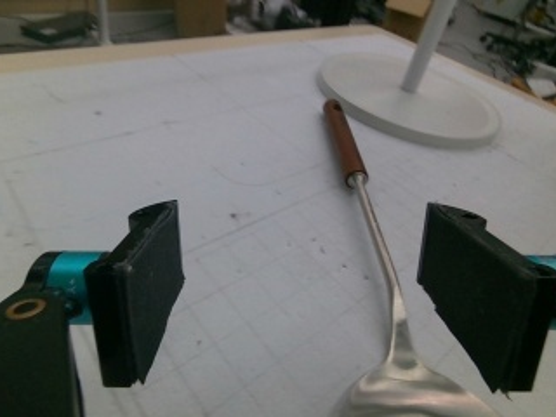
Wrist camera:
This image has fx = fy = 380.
Where along the depth axis is the ladle shaft at 381,252, counting from the camera (cm)? Number only.
=> 22.7
What's the distance from my viewpoint to the point at 66,200 (cm)? Number only.
=> 22.0
Can you estimate how far the ladle shaft at 381,252 is from the point at 541,291 (cm)? Number only.
=> 16.0
What's the distance to the point at 273,52 from the camera position (cm)? Number only.
=> 47.3
What's the depth to the point at 541,291 (cm)? Number only.
=> 6.8
Give me the depth of the point at 270,317. [cm] Number only.
=> 19.0
